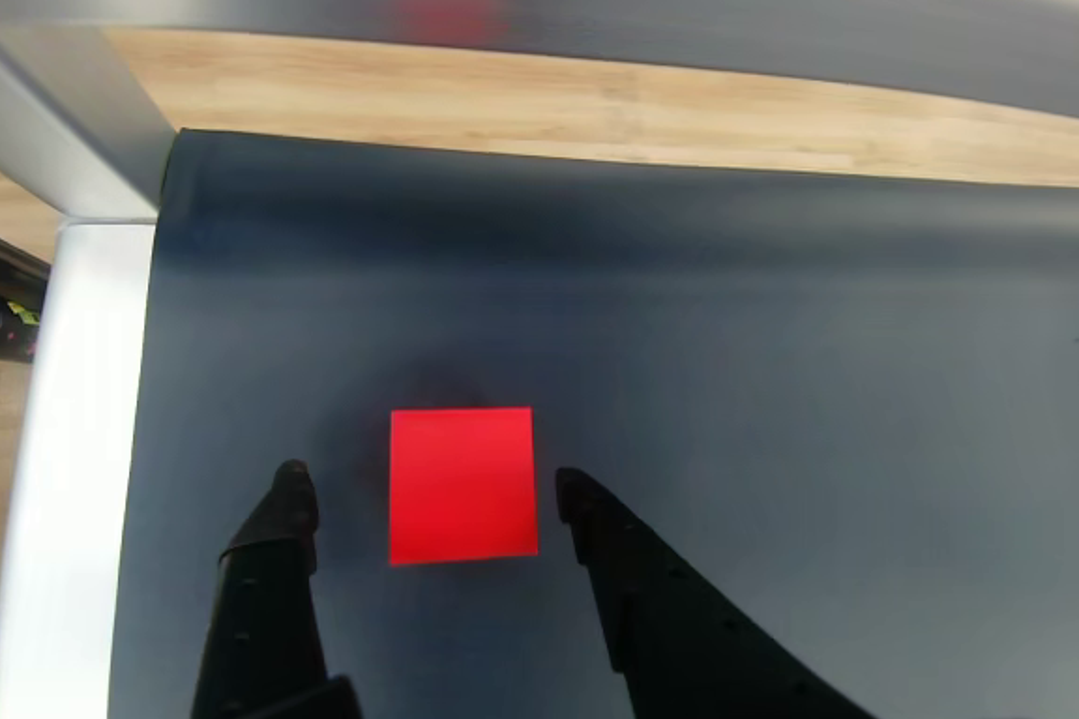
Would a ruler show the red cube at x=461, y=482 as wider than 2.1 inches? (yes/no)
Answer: No
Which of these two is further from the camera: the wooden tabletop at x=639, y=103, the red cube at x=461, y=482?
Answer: The wooden tabletop
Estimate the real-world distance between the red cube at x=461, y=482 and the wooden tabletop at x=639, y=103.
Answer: Approximately 48.4 inches
